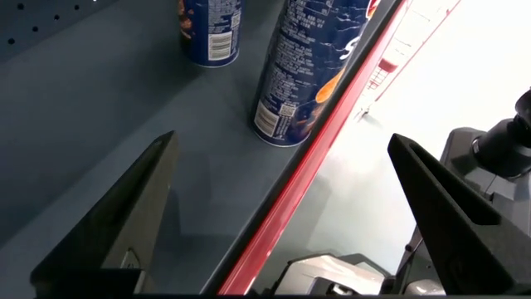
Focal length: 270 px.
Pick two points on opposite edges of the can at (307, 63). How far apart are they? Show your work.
Real size: about 5.7 cm
Edges: (269, 44), (339, 79)
Apparent size = sqrt((339 - 269)^2 + (79 - 44)^2) = 78 px
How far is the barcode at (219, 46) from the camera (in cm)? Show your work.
Real size: about 2.4 cm
Edges: (208, 46), (231, 46)
Apparent size = 231 - 208 = 23 px
Distance = focal length * real size / apparent size = 270 * 2.4 / 23 = 28.2 cm
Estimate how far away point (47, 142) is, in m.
0.24
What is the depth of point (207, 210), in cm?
23.0
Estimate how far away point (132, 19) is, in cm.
33.3
